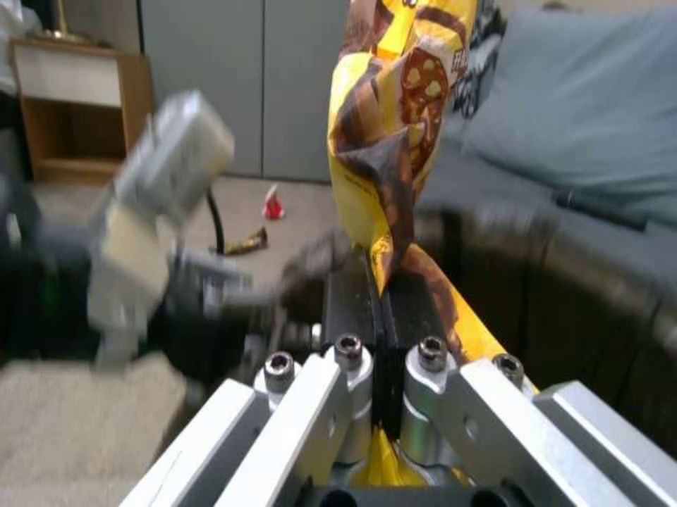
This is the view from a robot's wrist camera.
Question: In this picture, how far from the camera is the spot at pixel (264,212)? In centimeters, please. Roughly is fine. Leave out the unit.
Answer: 145

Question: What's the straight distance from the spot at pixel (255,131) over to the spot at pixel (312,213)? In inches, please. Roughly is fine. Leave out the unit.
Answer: 22

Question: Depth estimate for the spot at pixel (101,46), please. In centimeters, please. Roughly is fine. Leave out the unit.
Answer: 150

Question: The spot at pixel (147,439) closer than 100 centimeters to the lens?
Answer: Yes

